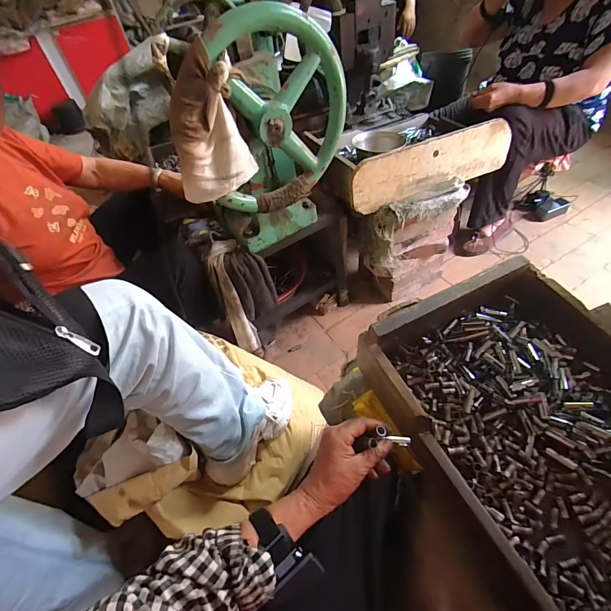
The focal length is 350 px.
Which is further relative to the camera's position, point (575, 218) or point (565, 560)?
point (575, 218)

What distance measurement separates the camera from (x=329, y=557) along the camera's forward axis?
0.423 meters

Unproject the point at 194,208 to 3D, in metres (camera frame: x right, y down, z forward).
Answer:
(-0.320, -0.279, 1.018)

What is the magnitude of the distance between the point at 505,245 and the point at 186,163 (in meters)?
1.238

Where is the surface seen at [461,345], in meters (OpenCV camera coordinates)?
(0.257, 0.066, 0.582)

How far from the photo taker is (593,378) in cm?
54.1

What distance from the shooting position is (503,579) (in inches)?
16.07

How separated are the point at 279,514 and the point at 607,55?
140.5 centimetres

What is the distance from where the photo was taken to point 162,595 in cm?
32.1

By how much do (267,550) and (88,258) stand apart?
0.773 metres

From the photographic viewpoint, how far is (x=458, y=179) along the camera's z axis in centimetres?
98.9

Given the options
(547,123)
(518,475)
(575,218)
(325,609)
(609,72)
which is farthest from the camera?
(575,218)

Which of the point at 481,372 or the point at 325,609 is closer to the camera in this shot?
the point at 325,609

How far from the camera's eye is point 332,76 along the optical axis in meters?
0.684

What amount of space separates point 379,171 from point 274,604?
869mm

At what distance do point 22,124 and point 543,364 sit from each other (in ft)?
9.470

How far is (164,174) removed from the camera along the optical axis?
93.7 centimetres

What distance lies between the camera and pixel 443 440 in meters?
0.487

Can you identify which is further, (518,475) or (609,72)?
(609,72)

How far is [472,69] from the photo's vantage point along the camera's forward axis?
141.8 centimetres

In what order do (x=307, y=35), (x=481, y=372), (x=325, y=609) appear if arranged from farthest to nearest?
(x=307, y=35) > (x=481, y=372) > (x=325, y=609)

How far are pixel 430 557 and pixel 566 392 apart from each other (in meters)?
0.301

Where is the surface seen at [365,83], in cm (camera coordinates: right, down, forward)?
(20.2, -74.3, 118.6)
